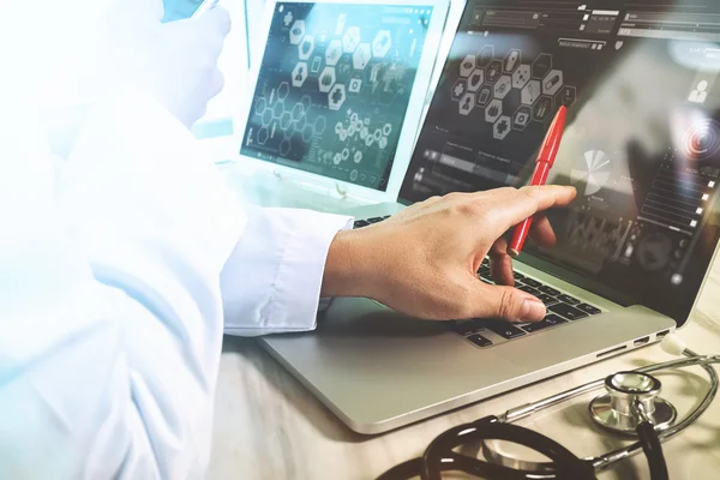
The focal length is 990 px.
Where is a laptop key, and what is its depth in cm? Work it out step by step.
Location: (544, 323)
Opposite edges: (523, 329), (563, 318)
Apparent size = sqrt((563 - 523)^2 + (329 - 318)^2) = 41 px
True size ≈ 2.8 cm
Depth = focal length * true size / apparent size = 990 * 2.8 / 41 = 67.6 cm
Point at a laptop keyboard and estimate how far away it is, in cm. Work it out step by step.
Location: (515, 330)
Opposite edges: (354, 227), (601, 311)
Apparent size = sqrt((601 - 354)^2 + (311 - 227)^2) = 261 px
True size ≈ 17.9 cm
Depth = focal length * true size / apparent size = 990 * 17.9 / 261 = 67.9 cm
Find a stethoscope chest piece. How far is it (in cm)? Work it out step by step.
Location: (629, 403)
Opposite edges: (591, 403), (675, 408)
Apparent size = sqrt((675 - 591)^2 + (408 - 403)^2) = 84 px
True size ≈ 4.9 cm
Depth = focal length * true size / apparent size = 990 * 4.9 / 84 = 57.8 cm
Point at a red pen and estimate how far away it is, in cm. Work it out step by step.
Location: (540, 175)
Opposite edges: (513, 257), (564, 106)
Apparent size = sqrt((564 - 513)^2 + (257 - 106)^2) = 159 px
True size ≈ 11.6 cm
Depth = focal length * true size / apparent size = 990 * 11.6 / 159 = 72.2 cm
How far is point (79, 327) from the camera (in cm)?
49.0
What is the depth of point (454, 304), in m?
0.635
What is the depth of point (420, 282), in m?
0.634
